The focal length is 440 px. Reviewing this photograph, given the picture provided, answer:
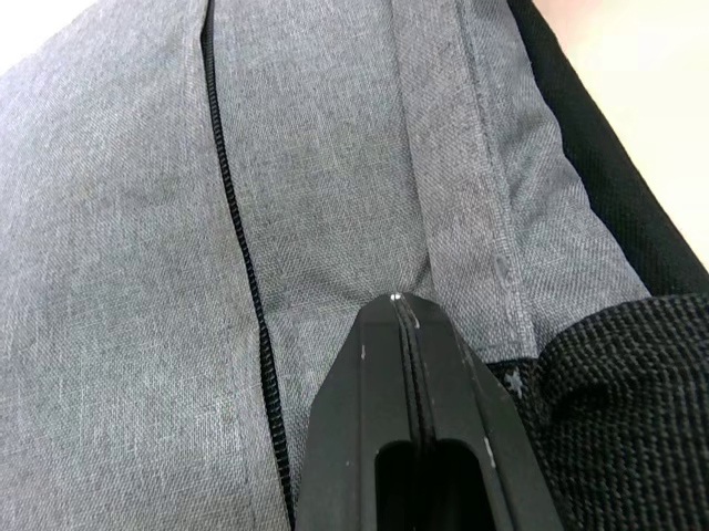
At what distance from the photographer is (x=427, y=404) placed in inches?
2.49

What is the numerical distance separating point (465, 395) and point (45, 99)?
0.175 metres

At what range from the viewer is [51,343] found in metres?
0.113

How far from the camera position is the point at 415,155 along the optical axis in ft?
0.340

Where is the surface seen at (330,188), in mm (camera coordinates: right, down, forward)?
(-6, -19, 109)

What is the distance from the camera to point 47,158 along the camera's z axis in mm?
139

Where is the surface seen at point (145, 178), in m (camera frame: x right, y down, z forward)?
(-0.058, -0.024, 0.120)

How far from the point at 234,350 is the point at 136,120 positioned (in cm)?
7.9

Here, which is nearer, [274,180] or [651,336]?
[651,336]

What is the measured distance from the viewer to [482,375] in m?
0.069

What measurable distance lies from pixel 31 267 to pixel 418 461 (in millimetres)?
121

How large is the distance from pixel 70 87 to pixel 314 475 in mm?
161

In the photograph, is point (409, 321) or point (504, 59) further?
point (504, 59)

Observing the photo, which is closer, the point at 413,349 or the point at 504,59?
the point at 413,349

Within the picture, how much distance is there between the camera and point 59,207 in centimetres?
12.7

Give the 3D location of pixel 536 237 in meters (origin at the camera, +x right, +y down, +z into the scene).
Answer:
(0.039, -0.006, 0.094)

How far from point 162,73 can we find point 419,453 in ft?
0.435

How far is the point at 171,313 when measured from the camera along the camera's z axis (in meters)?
0.106

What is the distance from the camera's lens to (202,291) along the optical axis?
107mm

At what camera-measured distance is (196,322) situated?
105 mm
